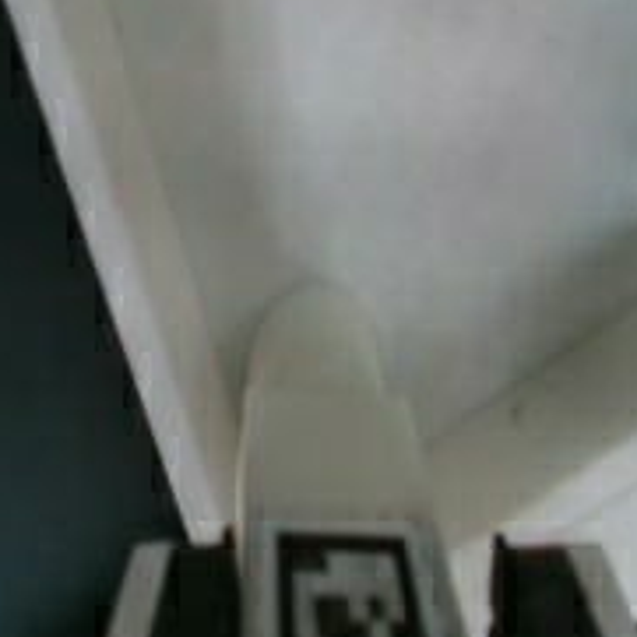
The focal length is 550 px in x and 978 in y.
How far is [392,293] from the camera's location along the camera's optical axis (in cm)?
13.2

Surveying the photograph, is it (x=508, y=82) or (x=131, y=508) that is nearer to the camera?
(x=508, y=82)

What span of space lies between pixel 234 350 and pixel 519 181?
0.070 m

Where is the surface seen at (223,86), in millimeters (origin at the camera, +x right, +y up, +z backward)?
(-21, 28, -120)

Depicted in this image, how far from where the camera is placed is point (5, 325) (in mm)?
132

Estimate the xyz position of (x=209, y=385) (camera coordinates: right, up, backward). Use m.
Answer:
(-0.024, -0.008, -0.123)

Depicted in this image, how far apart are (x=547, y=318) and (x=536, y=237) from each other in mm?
12

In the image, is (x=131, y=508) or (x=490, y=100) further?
(x=131, y=508)

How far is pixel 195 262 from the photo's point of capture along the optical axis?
12.8cm

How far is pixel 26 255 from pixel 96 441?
0.099ft

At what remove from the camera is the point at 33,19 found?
9.1 centimetres

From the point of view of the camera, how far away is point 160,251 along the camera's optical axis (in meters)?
0.113

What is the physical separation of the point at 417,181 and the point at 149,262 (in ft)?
0.196

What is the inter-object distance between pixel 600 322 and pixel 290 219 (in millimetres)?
77

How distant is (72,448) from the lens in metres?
0.140

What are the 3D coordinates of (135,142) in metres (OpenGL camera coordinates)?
(-0.037, 0.020, -0.114)

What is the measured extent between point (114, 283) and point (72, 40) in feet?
0.080

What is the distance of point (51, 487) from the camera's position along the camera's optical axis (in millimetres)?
142

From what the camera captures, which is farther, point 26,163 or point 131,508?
point 131,508

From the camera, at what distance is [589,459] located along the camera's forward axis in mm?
115

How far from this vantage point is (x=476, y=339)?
0.135 meters
